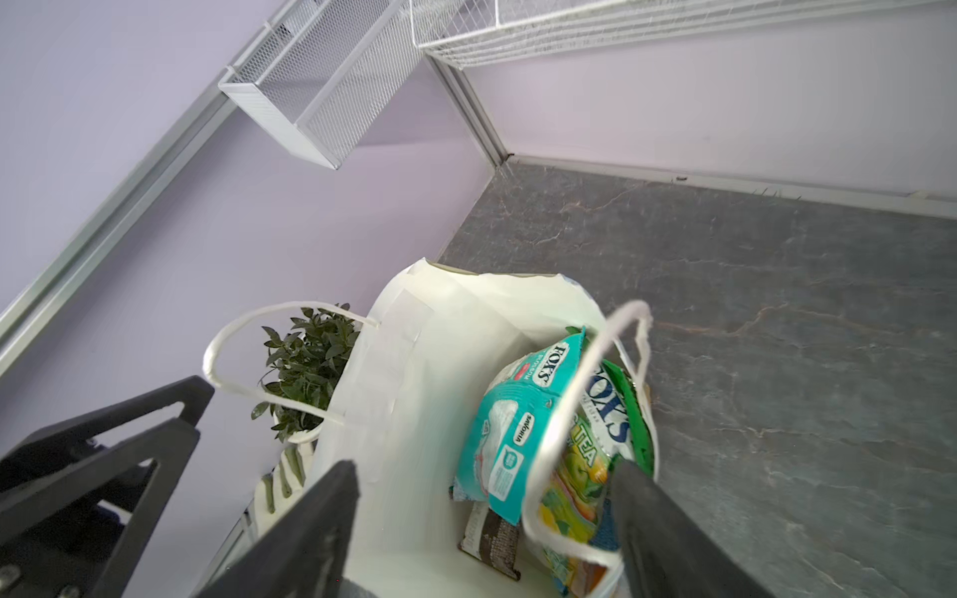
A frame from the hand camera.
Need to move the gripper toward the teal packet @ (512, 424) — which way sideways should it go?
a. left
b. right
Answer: b
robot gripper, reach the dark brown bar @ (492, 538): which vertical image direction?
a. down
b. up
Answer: a
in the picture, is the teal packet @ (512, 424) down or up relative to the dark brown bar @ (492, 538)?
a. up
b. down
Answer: a
